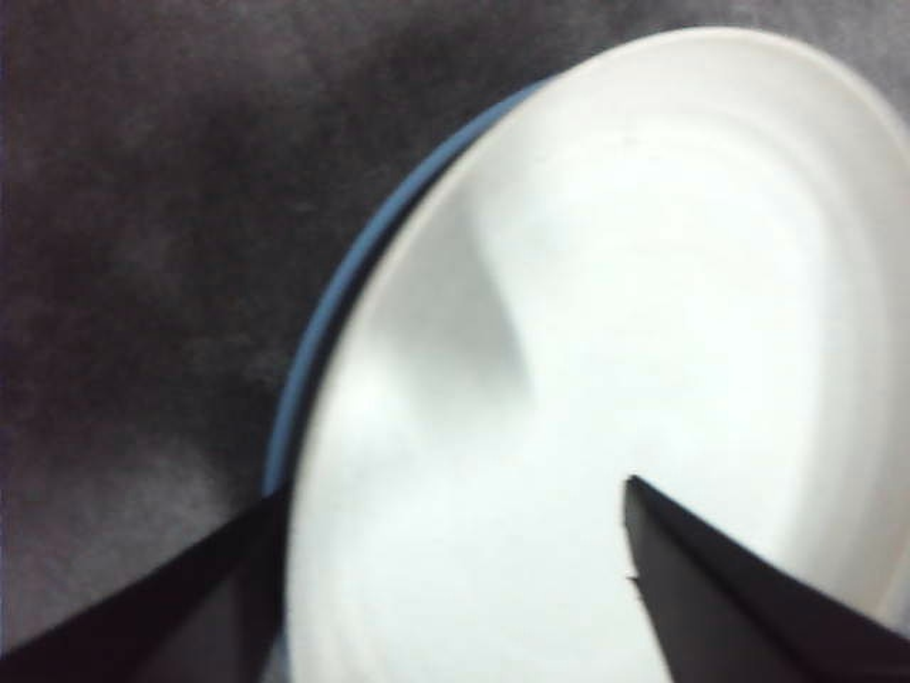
(1) Looking at the image, how far left or right of the fingertips is the thin blue plate at pixel column 319, row 327? Use a full sentence.
Solution: In the left-right direction, the thin blue plate at pixel column 319, row 327 is displaced from the claw by 1.3 inches left.
(2) Tell me the horizontal and vertical moves to align the end effector with the white plate at pixel column 640, row 285. Use a full sentence.
Solution: Lining up the fingers on the white plate at pixel column 640, row 285 means moving them 1.9 inches right and 0.9 inches up.
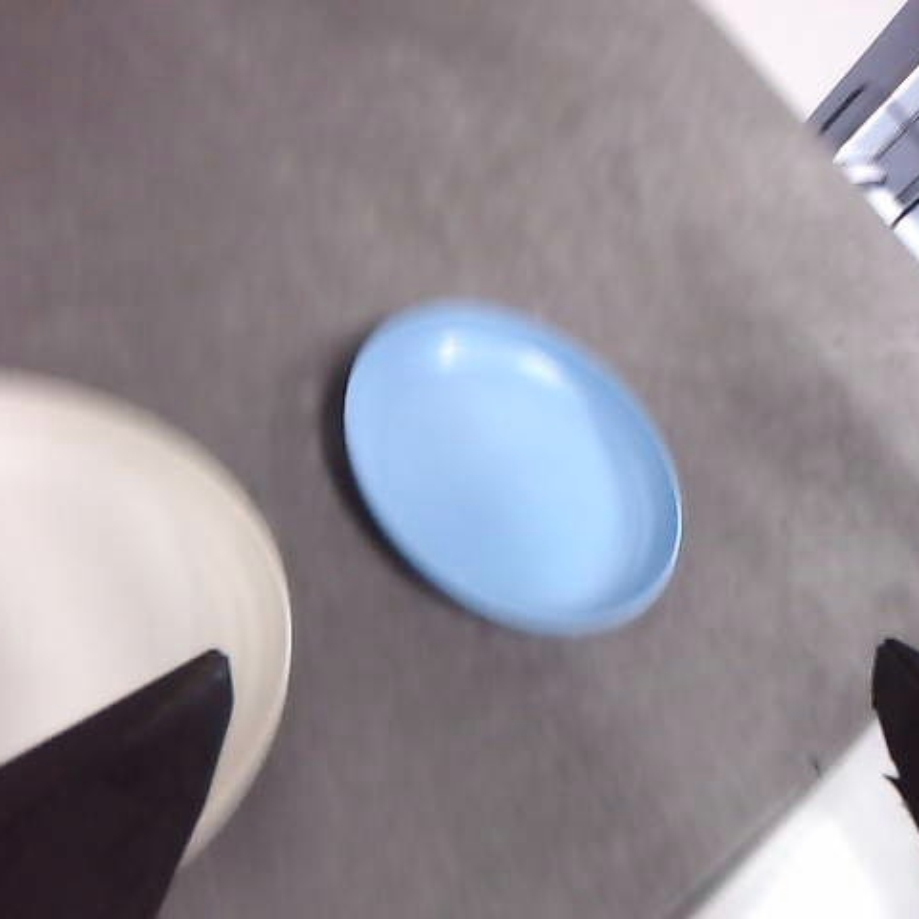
(3) Looking at the image, how far left or right of the fingertips is the white plate at pixel column 85, row 577? Use a full sentence.
Solution: In the left-right direction, the white plate at pixel column 85, row 577 is displaced from the claw by 7.2 inches left.
